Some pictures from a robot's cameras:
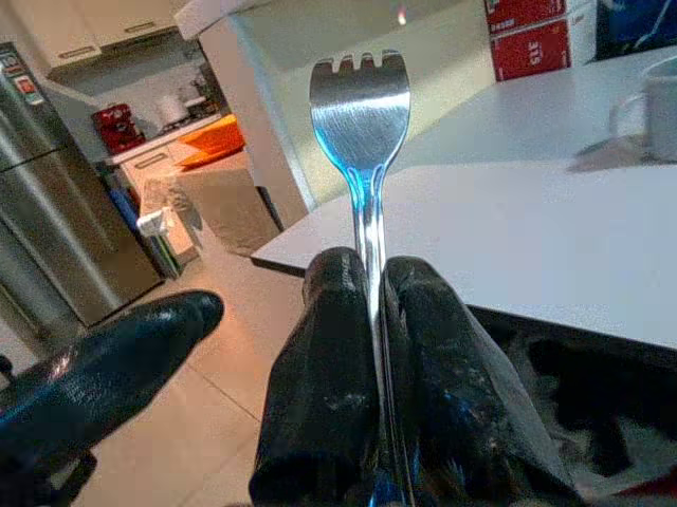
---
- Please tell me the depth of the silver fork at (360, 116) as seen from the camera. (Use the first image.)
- 4.4 inches
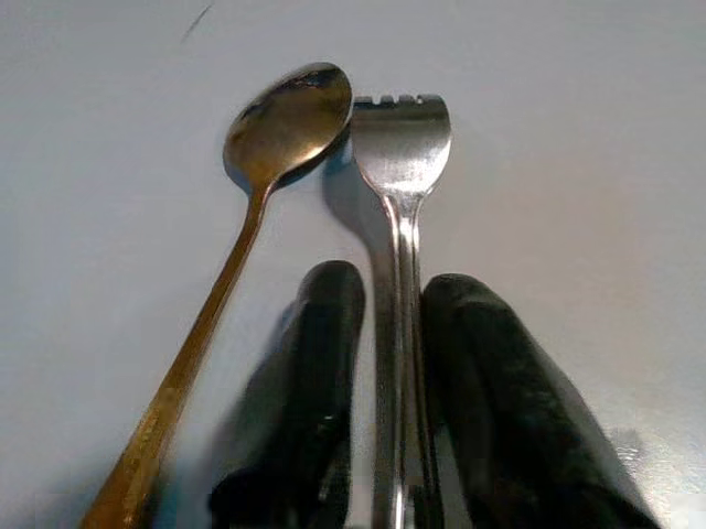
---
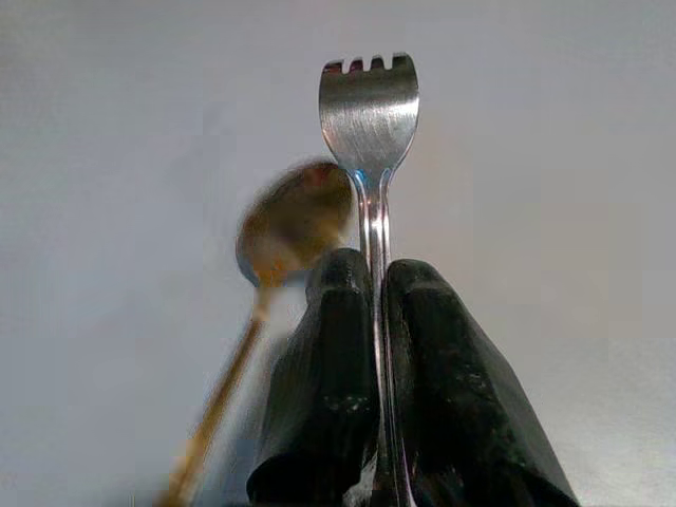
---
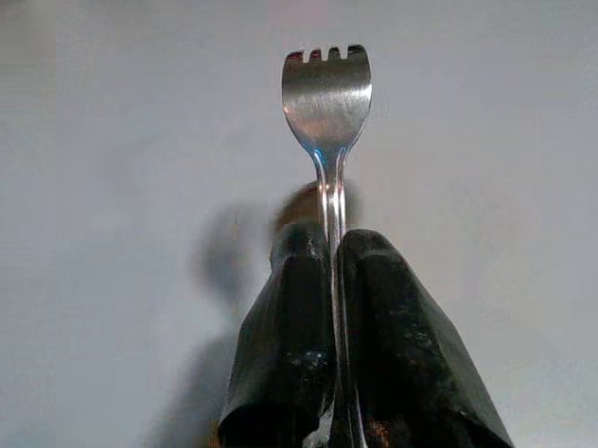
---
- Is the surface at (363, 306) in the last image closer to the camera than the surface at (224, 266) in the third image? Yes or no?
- yes
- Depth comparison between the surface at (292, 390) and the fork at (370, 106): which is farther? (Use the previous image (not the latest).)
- the fork at (370, 106)
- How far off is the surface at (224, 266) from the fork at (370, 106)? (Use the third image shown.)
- 3.1 inches
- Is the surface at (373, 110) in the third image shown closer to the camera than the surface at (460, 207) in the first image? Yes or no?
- yes
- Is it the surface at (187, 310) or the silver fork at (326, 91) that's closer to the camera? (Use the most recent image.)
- the silver fork at (326, 91)
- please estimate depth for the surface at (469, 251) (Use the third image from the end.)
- 4.5 inches
